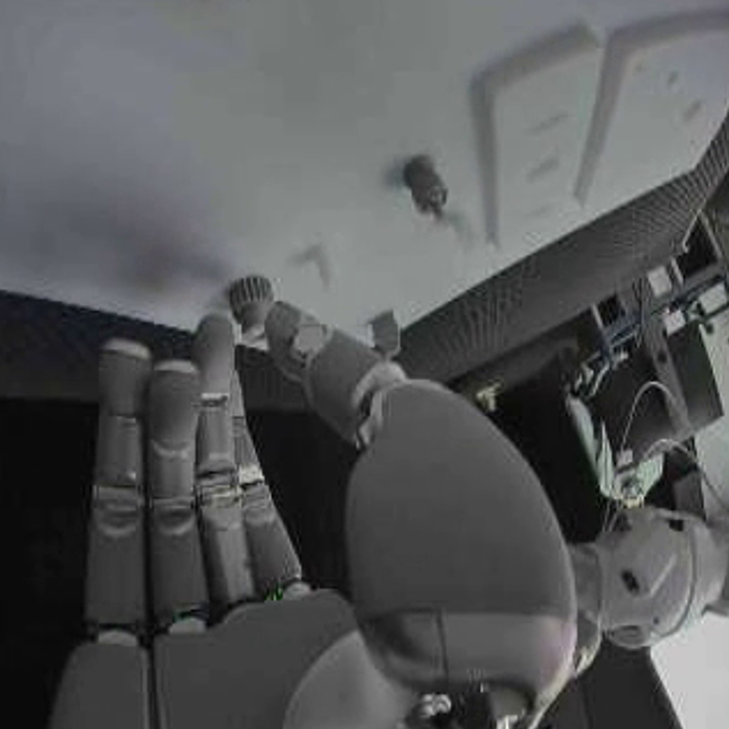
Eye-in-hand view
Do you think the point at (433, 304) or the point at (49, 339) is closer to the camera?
Closer: the point at (49, 339)

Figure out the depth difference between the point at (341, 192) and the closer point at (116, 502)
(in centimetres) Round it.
About 5 centimetres.

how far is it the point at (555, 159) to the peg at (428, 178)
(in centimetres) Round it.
8 centimetres

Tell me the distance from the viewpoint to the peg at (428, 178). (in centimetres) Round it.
Roughly 12 centimetres from the viewpoint.

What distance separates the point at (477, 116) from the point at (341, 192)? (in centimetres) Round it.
Around 6 centimetres, point to point.

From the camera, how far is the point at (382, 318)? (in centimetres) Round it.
I'd say 24 centimetres.

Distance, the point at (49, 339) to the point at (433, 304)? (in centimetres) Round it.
About 26 centimetres, straight-line.

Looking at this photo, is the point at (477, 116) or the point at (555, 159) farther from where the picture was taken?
The point at (555, 159).

